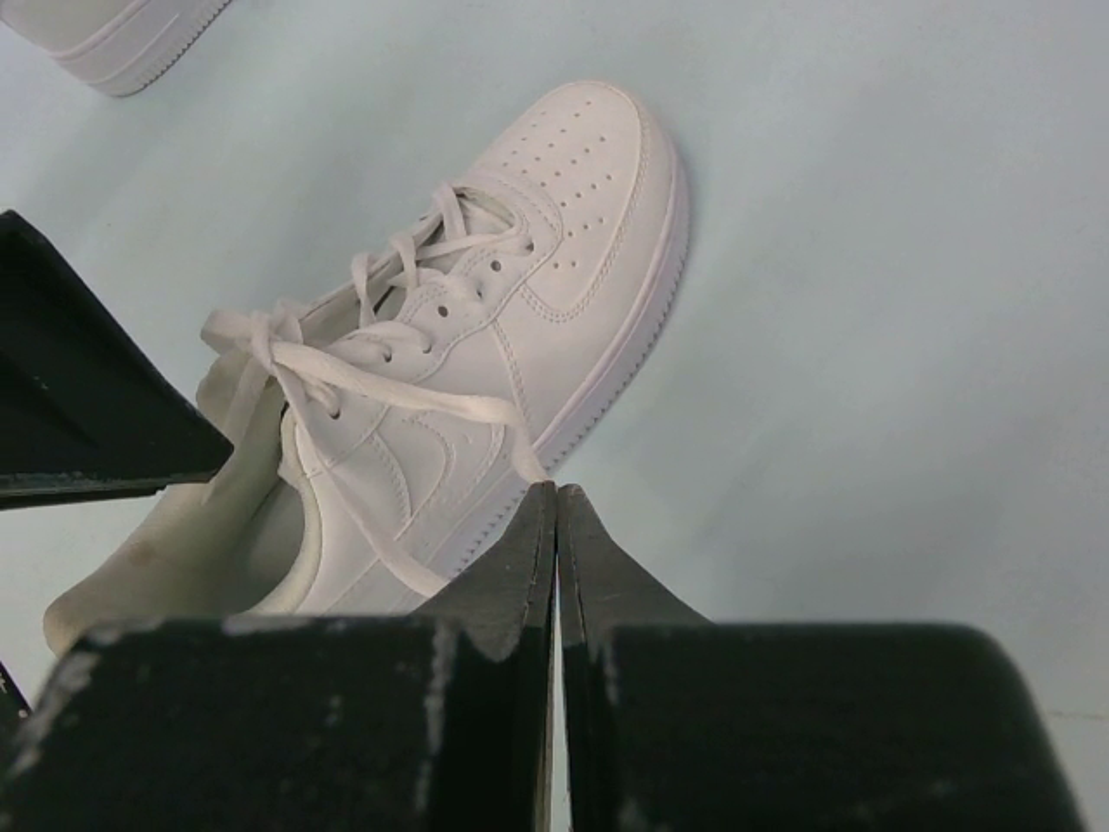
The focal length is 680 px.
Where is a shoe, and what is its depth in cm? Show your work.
Location: (541, 267)
Edge pixels: (47, 635), (686, 216)
Span in the image = √((686 − 47)² + (635 − 216)²) = 764 px
Physical span ≈ 26.5 cm
Distance = focal length × physical span ÷ span in the image = 680 × 26.5 ÷ 764 = 23.6 cm
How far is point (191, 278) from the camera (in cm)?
38.2
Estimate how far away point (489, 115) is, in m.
0.343
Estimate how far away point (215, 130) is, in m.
0.404
